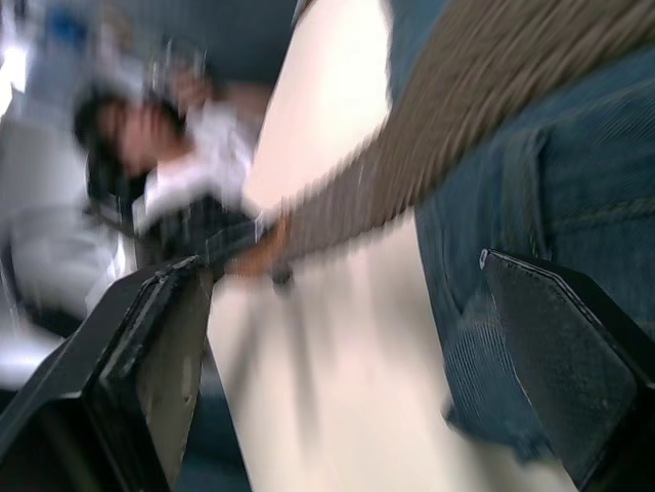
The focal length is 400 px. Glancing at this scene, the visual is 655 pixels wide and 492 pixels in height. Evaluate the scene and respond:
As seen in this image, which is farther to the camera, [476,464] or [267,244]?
[267,244]

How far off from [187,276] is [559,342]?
7.2cm

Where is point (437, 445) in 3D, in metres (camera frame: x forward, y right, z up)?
(0.148, 0.042, -0.076)

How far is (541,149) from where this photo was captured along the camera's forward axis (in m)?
0.124

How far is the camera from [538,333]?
0.259ft

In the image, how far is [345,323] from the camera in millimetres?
240

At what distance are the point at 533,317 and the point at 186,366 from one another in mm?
69

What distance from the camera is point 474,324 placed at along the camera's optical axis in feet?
0.482

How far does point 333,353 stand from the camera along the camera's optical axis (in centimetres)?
24.2

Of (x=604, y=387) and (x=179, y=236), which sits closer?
(x=604, y=387)

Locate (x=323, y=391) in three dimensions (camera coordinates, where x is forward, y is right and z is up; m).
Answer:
(0.238, -0.002, -0.089)

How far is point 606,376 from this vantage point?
0.060 meters

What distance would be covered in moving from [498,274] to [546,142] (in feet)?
0.171

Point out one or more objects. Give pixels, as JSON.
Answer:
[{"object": "person", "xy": [193, 153]}, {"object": "belt", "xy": [430, 132]}]

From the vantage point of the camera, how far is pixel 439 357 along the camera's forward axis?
0.164 metres

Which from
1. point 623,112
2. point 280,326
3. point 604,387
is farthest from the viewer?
point 280,326

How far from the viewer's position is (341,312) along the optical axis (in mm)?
247
